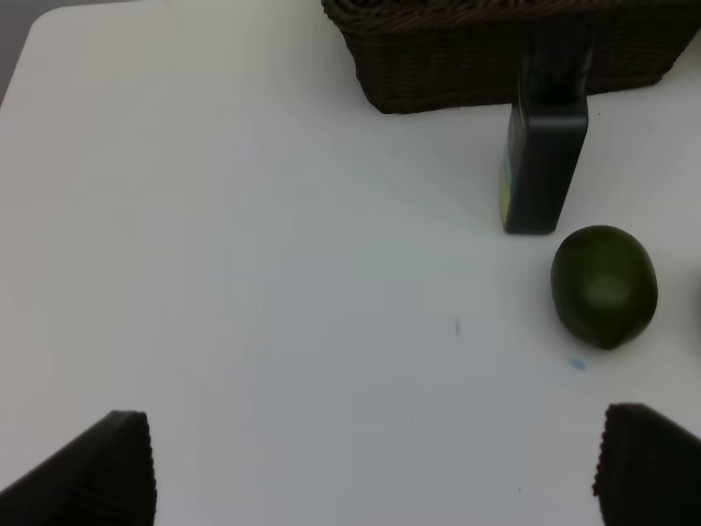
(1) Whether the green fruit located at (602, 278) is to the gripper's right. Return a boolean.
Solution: True
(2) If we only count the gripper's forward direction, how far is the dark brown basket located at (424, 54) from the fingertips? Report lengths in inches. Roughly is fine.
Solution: Something like 15 in.
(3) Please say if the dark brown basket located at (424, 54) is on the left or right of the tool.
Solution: Right for the dark brown basket located at (424, 54).
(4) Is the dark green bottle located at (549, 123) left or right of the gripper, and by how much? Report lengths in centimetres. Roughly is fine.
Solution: Looks like 10 cm right.
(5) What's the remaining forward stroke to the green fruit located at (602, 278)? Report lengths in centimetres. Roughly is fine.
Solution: Estimated 24 cm.
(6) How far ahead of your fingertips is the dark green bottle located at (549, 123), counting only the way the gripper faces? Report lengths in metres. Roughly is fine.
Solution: Close to 0.27 m.
